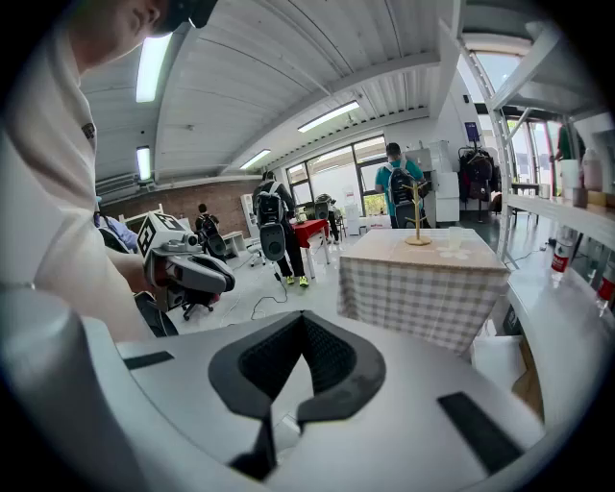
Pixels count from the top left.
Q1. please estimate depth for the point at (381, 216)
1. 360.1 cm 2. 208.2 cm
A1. 1. 360.1 cm

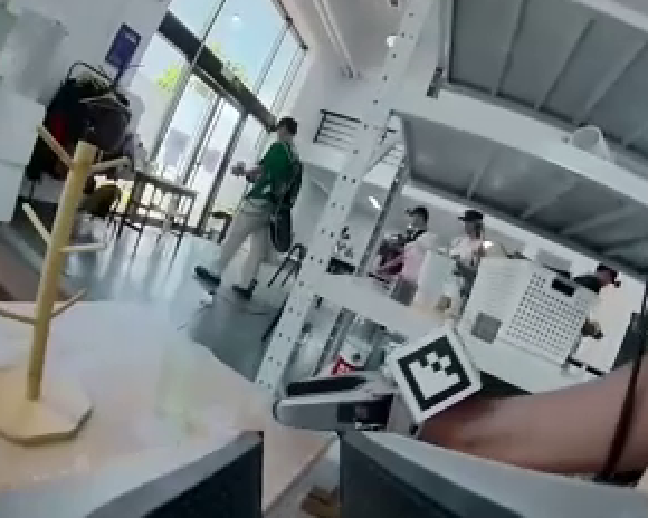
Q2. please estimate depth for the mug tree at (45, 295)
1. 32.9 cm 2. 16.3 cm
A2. 1. 32.9 cm

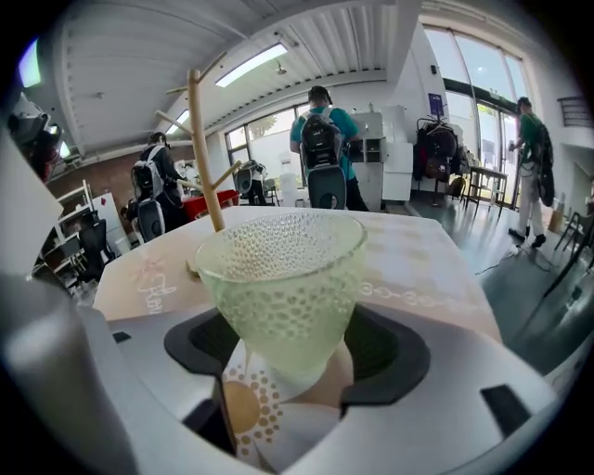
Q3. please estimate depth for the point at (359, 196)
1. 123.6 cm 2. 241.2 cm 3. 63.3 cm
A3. 1. 123.6 cm

